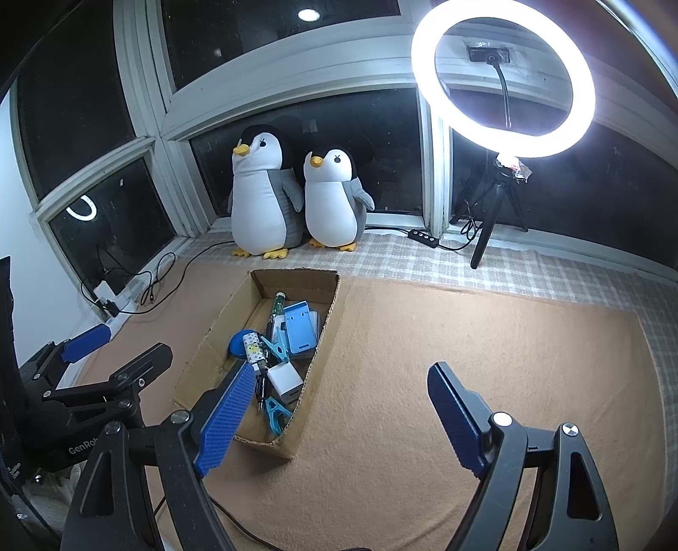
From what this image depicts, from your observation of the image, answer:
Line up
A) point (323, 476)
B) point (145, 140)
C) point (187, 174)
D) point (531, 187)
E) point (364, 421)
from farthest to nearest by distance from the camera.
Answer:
point (187, 174), point (145, 140), point (531, 187), point (364, 421), point (323, 476)

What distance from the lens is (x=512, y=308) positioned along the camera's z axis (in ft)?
1.169

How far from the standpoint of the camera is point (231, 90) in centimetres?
40.6

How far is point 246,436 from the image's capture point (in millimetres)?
278

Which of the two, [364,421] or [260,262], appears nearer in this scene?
[364,421]

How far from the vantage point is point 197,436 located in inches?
2.58

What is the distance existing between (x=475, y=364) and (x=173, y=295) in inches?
25.03

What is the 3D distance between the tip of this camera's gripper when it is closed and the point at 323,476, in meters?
0.200

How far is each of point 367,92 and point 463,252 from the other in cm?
37.7

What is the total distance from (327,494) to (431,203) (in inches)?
20.73

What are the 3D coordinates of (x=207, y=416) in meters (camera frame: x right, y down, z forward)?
(-0.046, 0.042, 0.075)

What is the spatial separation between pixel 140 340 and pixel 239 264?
0.298 meters

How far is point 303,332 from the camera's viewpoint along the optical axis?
35.0 cm

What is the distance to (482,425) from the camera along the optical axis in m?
0.069

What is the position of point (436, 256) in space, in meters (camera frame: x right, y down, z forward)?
(0.189, -0.074, 0.487)

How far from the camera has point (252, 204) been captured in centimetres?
51.1

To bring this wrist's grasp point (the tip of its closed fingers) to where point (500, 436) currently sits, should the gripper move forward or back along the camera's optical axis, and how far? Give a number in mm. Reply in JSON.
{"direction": "back", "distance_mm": 66}

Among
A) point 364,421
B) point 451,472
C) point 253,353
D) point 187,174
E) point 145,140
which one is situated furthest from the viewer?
point 187,174

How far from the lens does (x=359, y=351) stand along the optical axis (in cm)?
35.8

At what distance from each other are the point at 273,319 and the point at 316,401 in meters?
0.143

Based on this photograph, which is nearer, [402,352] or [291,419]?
[291,419]

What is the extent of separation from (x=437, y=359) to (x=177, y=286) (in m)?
0.599

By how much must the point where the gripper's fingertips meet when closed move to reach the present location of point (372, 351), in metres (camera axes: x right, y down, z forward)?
(0.043, 0.043, 0.225)

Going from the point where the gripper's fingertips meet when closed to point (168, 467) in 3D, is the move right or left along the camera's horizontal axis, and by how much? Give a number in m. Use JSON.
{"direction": "left", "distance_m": 0.050}

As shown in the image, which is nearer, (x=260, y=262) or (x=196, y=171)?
(x=260, y=262)

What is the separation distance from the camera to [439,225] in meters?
0.508

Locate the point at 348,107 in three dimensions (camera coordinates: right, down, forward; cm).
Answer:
(1.6, -38.0, 43.7)
